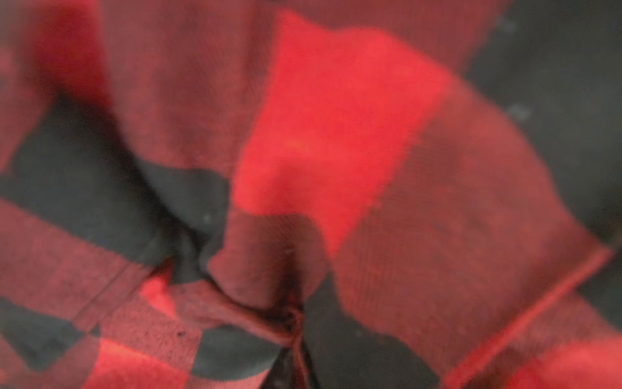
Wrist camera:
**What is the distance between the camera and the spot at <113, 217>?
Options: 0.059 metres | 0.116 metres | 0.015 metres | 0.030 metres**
0.059 metres

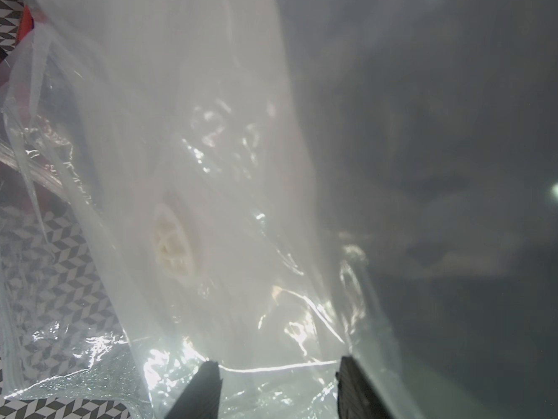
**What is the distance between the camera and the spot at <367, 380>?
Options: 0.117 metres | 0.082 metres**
0.082 metres

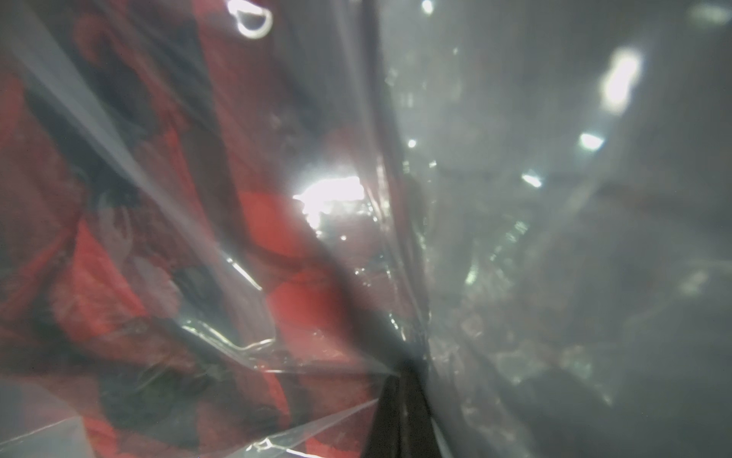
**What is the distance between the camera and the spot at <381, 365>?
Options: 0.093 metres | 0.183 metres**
0.093 metres

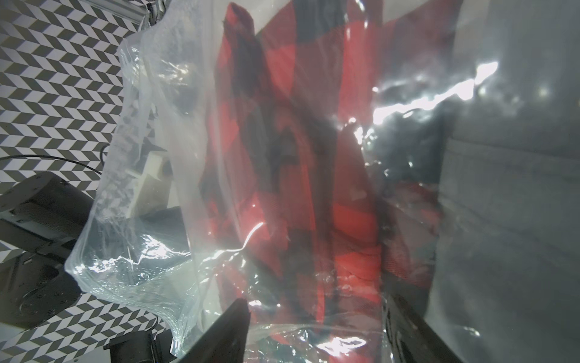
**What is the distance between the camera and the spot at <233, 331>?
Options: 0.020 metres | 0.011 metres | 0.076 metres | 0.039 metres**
0.076 metres

